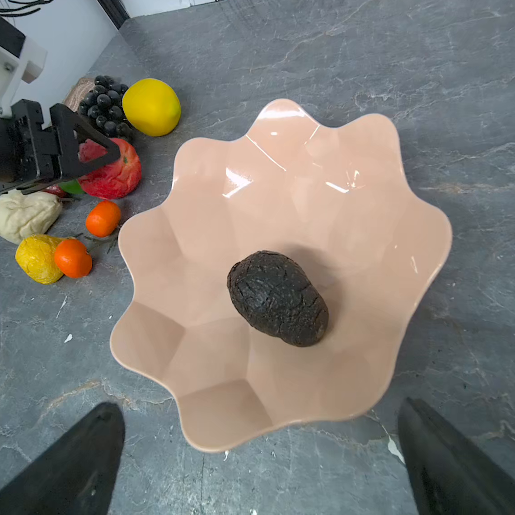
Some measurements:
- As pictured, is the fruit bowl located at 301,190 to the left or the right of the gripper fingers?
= right
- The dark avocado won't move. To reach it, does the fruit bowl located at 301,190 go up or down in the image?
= down
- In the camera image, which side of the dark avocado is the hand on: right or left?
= left
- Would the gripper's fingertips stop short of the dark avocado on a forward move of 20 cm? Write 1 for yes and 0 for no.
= 0
